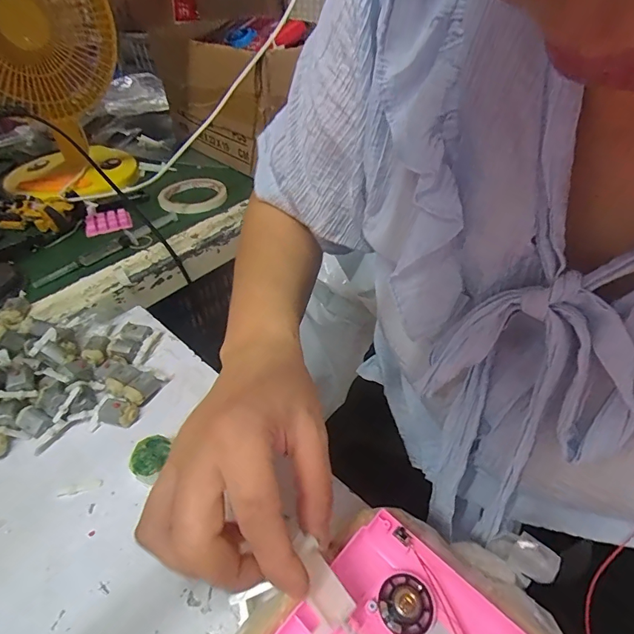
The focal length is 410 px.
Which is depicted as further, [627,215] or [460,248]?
[460,248]

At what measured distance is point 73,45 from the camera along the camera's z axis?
0.532 meters

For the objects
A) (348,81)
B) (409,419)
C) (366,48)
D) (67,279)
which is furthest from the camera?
(67,279)

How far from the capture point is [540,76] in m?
0.167

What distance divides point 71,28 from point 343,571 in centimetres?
68.6

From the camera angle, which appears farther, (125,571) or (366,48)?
(125,571)

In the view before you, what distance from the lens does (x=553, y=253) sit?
18.5 cm

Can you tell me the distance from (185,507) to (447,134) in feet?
0.727

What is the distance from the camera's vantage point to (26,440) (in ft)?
1.085

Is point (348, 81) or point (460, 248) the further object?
point (348, 81)

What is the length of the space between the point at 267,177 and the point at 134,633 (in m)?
0.340

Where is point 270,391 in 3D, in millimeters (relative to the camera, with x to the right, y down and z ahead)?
(-24, 38, 210)

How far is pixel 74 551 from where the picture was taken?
0.273 metres

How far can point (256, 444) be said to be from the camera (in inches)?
7.53

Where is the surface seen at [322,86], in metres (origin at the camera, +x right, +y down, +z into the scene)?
(0.004, -0.154, 0.274)

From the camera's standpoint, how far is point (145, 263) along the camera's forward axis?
0.488 metres

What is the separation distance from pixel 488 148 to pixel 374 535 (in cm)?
21.5

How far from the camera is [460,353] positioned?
211 millimetres

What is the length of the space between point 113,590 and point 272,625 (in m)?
0.117

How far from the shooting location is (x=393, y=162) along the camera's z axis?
0.812 feet

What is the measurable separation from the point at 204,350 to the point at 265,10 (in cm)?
103.8

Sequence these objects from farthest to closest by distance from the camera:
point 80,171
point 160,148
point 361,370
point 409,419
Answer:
point 160,148
point 80,171
point 361,370
point 409,419

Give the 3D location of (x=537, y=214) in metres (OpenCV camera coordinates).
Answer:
(0.098, -0.046, 0.183)
